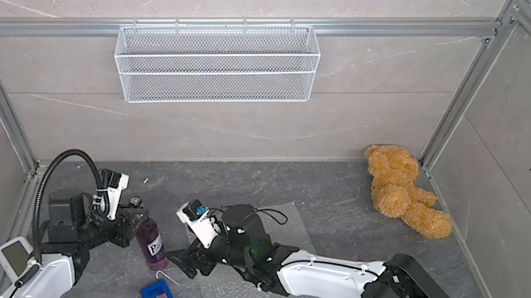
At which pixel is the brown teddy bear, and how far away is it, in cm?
(397, 196), 94.9 cm
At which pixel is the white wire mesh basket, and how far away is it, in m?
(274, 75), 1.006 m
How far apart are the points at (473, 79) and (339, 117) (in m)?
0.326
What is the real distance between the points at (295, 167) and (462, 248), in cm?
49.2
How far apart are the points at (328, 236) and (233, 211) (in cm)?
42.2
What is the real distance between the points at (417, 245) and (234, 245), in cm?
57.4
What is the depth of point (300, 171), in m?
1.217
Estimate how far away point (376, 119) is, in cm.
115.5
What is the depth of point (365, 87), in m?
1.077
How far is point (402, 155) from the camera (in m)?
1.101
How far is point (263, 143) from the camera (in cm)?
121.6
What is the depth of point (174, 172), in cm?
121.7
